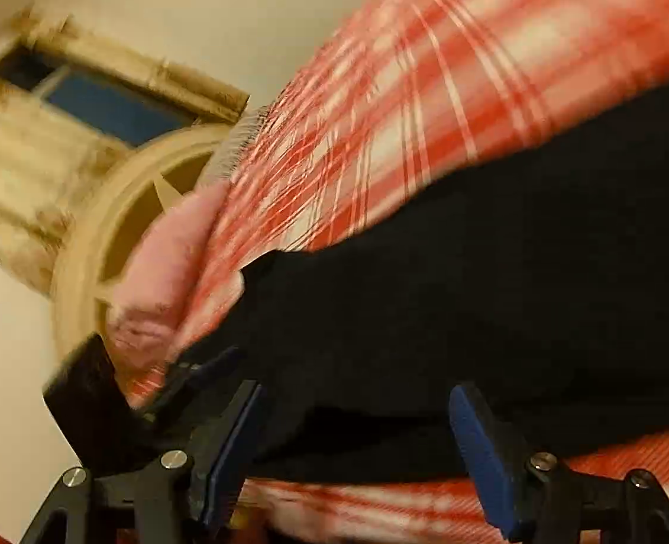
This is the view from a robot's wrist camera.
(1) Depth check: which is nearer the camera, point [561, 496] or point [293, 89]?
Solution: point [561, 496]
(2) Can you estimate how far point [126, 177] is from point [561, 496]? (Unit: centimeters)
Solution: 179.7 centimetres
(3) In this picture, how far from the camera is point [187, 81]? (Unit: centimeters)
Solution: 180.8 centimetres
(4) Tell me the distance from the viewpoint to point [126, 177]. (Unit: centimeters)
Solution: 145.3 centimetres
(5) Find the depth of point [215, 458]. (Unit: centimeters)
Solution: 7.6 centimetres
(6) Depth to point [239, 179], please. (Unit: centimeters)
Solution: 102.2 centimetres
